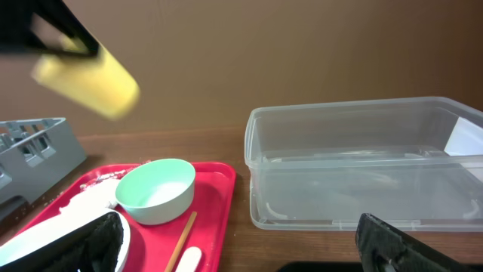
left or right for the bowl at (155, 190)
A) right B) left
B
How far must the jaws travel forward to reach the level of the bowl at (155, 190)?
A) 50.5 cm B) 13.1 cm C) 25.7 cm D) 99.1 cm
C
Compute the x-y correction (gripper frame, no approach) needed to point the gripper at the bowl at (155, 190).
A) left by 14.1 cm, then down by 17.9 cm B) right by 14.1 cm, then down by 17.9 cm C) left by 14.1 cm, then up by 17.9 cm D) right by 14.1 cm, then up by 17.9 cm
A
